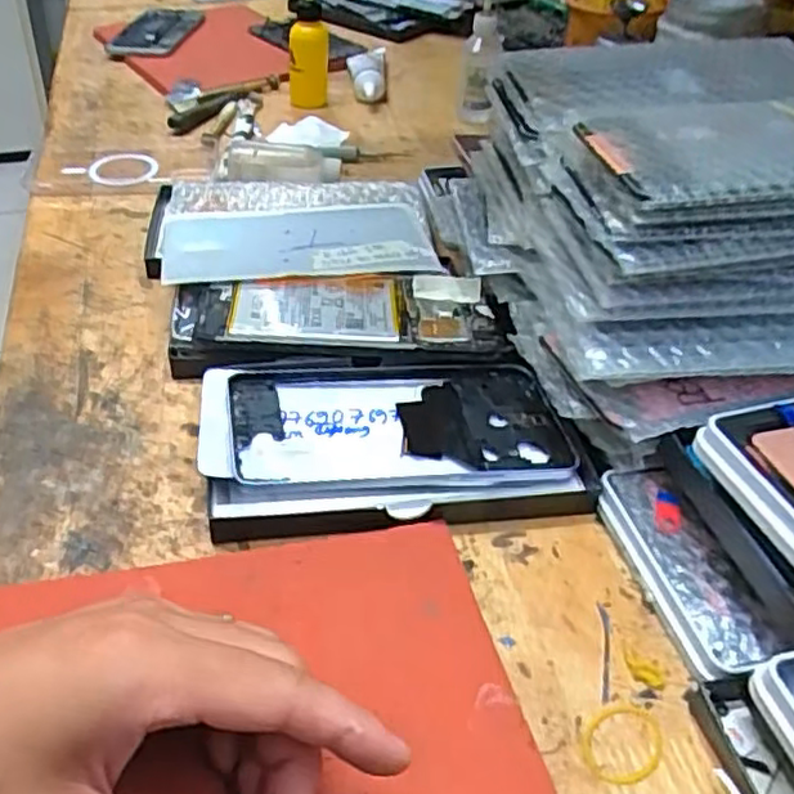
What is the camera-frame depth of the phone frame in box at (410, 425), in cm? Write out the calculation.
Opposite edges: (197, 437), (568, 434)
Real size across the line of sight ≈ 18.2 cm
Size in pixels = √((568 − 197)² + (437 − 434)²) = 371 px
Focal length ≈ 780 px
Depth = focal length × real size ÷ size in pixels = 780 × 18.2 ÷ 371 = 38.3 cm
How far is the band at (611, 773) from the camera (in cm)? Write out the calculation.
Opposite edges: (578, 743), (662, 743)
Real size across the line of sight ≈ 3.0 cm
Size in pixels = 662 − 578 = 84 px
Depth = focal length × real size ÷ size in pixels = 780 × 3.0 ÷ 84 = 27.9 cm
